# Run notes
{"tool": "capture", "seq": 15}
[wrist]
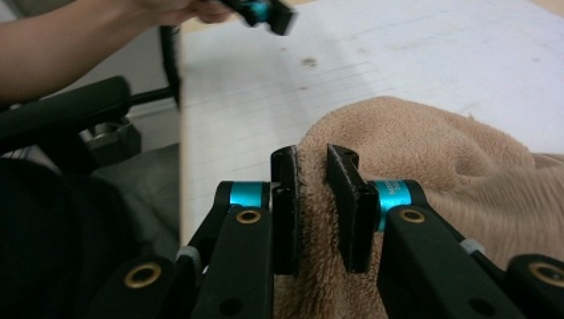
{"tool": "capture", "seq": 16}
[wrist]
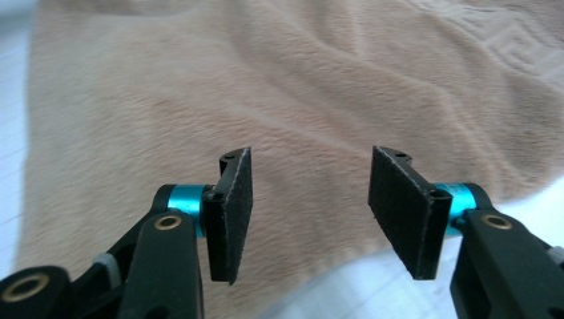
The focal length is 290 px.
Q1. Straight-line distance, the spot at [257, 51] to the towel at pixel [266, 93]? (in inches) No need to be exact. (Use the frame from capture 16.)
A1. 2 inches

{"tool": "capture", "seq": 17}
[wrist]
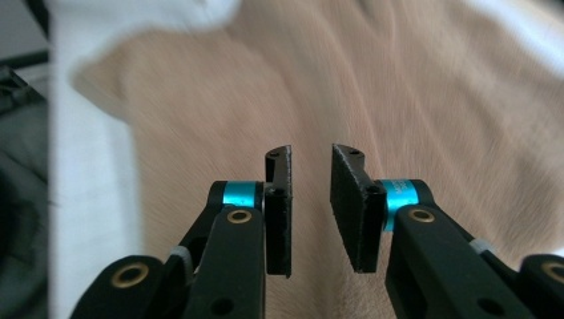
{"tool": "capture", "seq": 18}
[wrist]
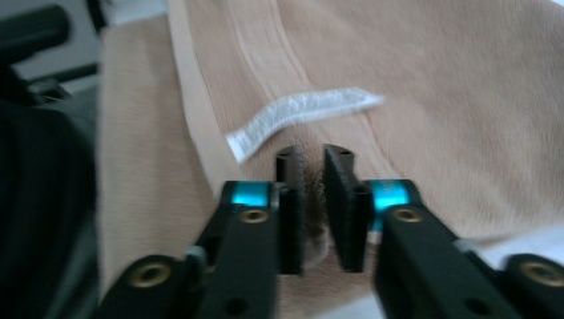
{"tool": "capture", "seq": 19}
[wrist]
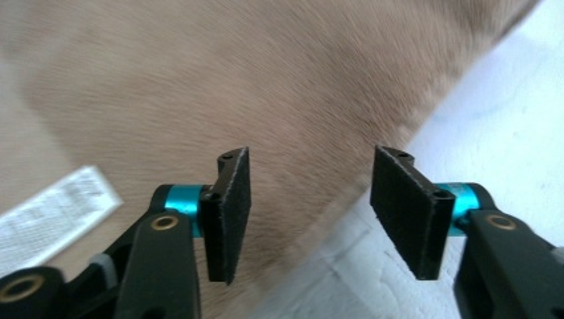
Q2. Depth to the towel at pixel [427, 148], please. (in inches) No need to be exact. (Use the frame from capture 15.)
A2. 7 inches

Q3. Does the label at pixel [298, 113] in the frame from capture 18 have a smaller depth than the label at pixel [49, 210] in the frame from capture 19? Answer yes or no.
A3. No

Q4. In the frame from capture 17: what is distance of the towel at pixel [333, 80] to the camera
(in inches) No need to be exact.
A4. 10 inches

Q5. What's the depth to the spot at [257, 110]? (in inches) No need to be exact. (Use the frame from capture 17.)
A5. 10 inches

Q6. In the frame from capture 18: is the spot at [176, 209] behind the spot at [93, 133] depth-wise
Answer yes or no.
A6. No

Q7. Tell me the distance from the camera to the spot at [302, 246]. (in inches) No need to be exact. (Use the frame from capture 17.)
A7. 7 inches

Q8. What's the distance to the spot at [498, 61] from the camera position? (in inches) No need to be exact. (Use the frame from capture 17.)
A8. 11 inches

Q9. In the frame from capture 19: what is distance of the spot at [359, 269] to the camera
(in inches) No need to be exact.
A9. 5 inches

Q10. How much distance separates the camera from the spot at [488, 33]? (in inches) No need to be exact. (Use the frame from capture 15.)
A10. 15 inches

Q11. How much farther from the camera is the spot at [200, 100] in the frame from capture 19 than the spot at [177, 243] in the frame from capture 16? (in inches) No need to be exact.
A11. 4 inches

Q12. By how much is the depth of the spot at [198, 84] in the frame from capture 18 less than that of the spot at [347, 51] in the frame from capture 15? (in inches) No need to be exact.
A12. 8 inches

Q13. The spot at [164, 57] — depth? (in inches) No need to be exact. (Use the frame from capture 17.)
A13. 12 inches

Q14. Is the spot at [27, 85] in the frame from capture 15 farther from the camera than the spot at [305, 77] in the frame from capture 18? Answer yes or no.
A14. Yes

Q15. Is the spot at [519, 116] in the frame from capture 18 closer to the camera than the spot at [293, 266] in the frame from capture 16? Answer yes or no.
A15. No

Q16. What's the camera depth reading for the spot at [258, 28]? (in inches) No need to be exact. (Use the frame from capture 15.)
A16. 18 inches

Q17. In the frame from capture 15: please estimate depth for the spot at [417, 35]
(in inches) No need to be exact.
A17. 15 inches

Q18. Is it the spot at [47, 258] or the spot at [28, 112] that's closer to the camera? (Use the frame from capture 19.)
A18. The spot at [47, 258]

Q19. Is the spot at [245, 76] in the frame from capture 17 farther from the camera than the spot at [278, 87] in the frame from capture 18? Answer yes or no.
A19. Yes

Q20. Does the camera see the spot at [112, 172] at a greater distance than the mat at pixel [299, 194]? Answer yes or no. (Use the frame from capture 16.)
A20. Yes

